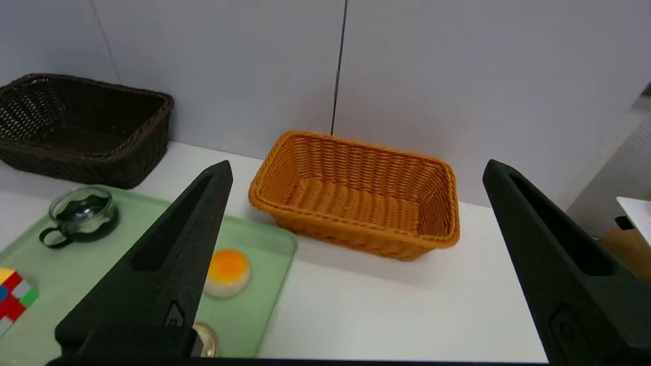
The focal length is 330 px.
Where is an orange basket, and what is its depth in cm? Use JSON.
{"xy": [362, 196], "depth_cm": 57.7}
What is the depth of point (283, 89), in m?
0.536
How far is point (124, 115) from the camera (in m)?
0.620
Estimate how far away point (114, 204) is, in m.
0.486
